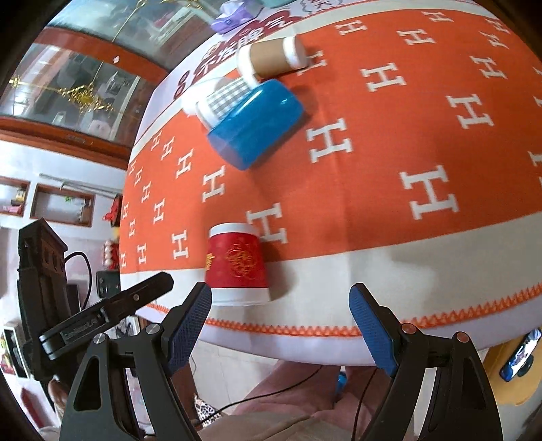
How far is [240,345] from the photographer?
24.6 centimetres

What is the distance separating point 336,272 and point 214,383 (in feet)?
5.666

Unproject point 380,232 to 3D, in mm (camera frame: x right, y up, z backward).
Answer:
(93, 0, -176)

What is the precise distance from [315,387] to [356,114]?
0.460m

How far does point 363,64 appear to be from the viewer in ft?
0.632

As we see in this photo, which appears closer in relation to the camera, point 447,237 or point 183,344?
point 183,344

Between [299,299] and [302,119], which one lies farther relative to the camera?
[302,119]

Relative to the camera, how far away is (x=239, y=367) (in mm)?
1198

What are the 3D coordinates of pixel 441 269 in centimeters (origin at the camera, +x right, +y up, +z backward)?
(14.5, -3.2, -14.2)

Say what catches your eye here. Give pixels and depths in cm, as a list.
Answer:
- brown cup (271, 57): 21.2 cm
- red cup (237, 266): 19.0 cm

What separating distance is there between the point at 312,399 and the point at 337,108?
1.536ft

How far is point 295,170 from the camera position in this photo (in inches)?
9.06

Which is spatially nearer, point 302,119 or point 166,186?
point 302,119

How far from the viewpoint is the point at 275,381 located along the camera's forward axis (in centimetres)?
35.7

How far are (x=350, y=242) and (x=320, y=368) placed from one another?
1.126 feet

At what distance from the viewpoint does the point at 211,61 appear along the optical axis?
0.401 m

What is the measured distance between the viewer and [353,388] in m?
0.321

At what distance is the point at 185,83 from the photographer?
1.490 ft
